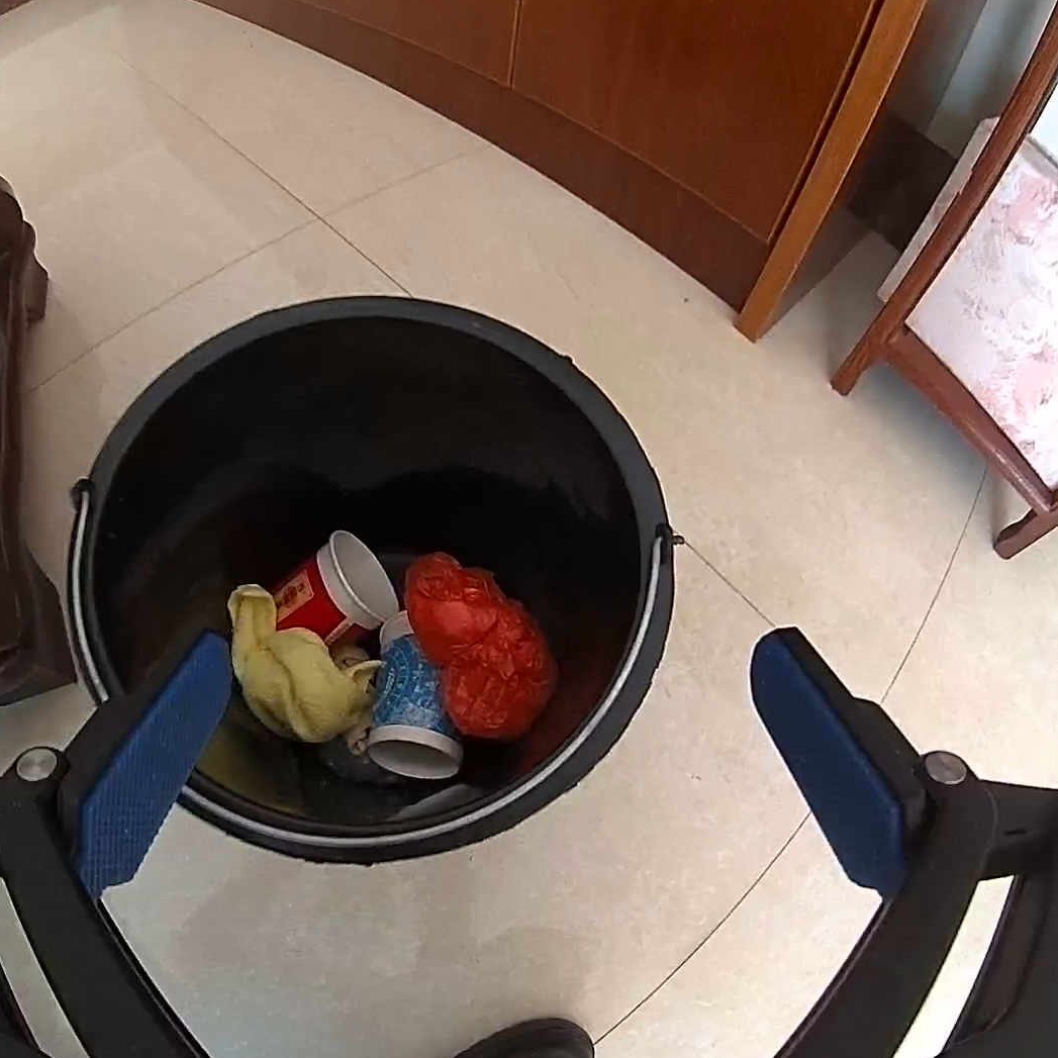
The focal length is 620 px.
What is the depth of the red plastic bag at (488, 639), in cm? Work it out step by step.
True size: about 5.6 cm
Edges: (433, 662), (533, 621)
Size in pixels = sqrt((533 - 433)^2 + (662 - 621)^2) = 108 px
Depth = focal length * true size / size in pixels = 620 * 5.6 / 108 = 32.1 cm
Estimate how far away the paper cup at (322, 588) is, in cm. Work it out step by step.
True size: about 5.5 cm
Edges: (301, 565), (362, 630)
Size in pixels = sqrt((362 - 301)^2 + (630 - 565)^2) = 89 px
Depth = focal length * true size / size in pixels = 620 * 5.5 / 89 = 38.3 cm
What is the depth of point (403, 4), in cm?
70.9
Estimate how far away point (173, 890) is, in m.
0.319
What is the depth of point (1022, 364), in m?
0.429
